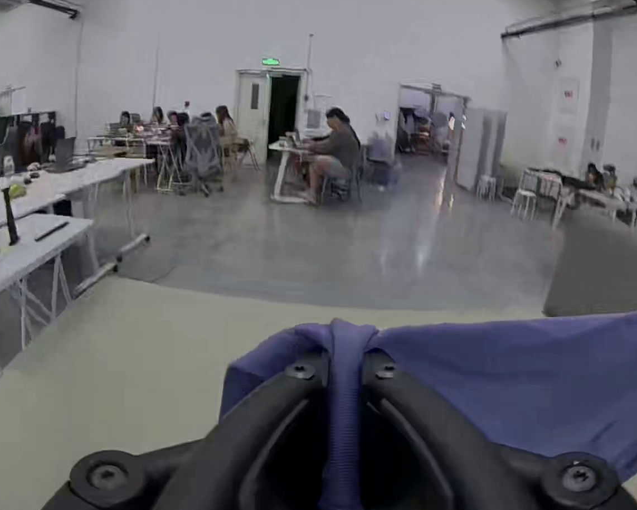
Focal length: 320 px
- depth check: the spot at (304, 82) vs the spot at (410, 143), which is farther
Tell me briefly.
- Probably the spot at (410, 143).
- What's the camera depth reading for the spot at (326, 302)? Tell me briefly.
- About 2.26 metres from the camera.
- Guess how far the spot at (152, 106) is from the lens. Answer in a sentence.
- It's roughly 5.96 metres from the lens.
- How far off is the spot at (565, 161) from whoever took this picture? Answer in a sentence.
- It's roughly 5.73 metres from the lens.
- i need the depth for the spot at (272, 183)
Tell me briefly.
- Roughly 5.26 metres from the viewpoint.
